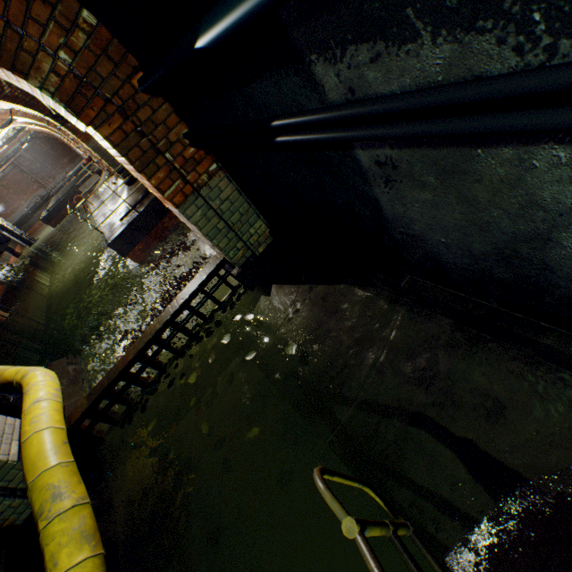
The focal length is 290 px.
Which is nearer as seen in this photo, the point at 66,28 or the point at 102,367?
the point at 66,28

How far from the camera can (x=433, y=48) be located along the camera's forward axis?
35.4 inches

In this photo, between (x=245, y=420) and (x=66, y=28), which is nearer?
(x=66, y=28)

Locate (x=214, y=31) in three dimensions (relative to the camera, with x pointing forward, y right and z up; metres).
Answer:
(1.26, -0.32, 1.12)

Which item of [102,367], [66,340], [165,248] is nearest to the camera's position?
[102,367]

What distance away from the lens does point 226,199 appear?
327 centimetres

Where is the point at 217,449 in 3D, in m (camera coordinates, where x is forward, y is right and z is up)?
(3.13, -0.75, -1.78)

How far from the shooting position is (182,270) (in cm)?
573

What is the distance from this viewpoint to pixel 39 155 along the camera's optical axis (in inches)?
1081

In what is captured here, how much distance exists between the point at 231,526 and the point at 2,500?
2530 millimetres

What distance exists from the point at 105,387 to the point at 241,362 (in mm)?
1751

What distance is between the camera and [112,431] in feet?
13.0

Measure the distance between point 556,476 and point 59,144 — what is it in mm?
38484

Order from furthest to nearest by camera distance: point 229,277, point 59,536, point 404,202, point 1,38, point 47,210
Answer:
point 47,210
point 229,277
point 59,536
point 1,38
point 404,202

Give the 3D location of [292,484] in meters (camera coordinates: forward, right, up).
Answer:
(2.52, 0.06, -1.75)

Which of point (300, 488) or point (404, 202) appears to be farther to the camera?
point (300, 488)

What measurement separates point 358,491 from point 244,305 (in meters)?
2.52

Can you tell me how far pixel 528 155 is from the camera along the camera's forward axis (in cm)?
97

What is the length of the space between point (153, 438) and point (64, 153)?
3538cm

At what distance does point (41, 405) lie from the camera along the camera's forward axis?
3.50 metres

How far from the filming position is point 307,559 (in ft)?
7.13

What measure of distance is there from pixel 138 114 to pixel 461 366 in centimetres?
334

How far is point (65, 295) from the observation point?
2620 cm
